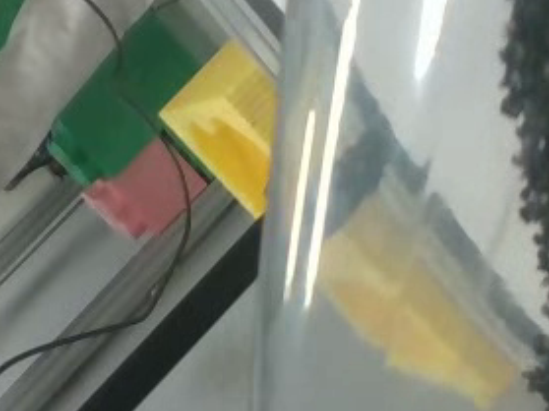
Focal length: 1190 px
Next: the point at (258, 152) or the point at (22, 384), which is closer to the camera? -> The point at (258, 152) is closer.
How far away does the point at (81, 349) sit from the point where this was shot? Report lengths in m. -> Looks like 2.22 m.
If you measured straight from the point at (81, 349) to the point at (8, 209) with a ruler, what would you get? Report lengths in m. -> The distance is about 1.60 m.
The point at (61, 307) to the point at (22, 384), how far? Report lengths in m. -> It's about 0.40 m.
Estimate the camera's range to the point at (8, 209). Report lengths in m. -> Estimated at 3.73 m.
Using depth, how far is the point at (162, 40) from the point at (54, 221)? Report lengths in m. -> Roughly 1.12 m.
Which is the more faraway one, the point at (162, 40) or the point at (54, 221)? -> The point at (54, 221) lies farther out.
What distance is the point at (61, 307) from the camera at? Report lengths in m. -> 2.65 m, roughly.
